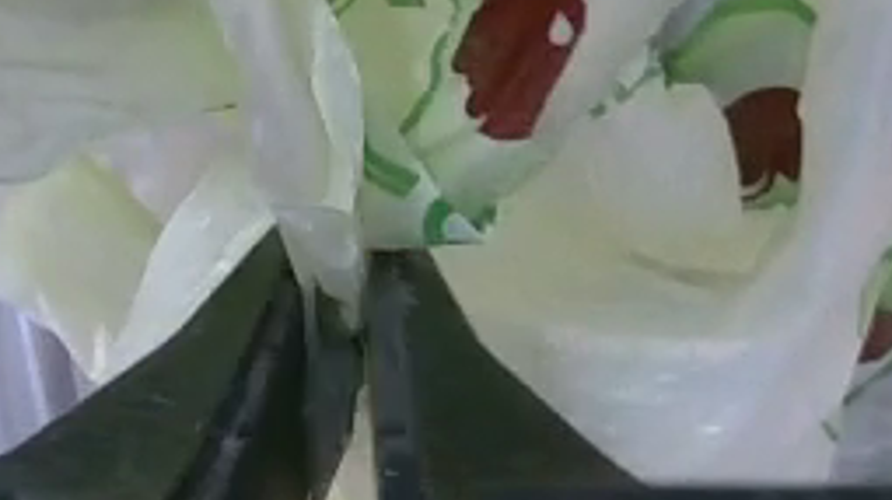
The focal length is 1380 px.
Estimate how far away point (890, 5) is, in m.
0.173
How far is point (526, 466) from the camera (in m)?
0.084
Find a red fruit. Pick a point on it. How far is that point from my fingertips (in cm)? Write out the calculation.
Where the fingertips would meet: pixel (341, 255), depth ≈ 14.9 cm
Red fruit: pixel (529, 19), depth ≈ 15.4 cm
Ahead = object depth − fingertip depth = 15.4 − 14.9 = 0.5 cm
Right of the fingertips ≈ 2.1 cm
Down from the fingertips ≈ -2.6 cm
Straight-line distance = √(ahead² + right² + down²) = √(0.5² + 2.1² + (-2.6)²) = 3.4 cm
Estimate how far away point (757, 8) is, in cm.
19.2
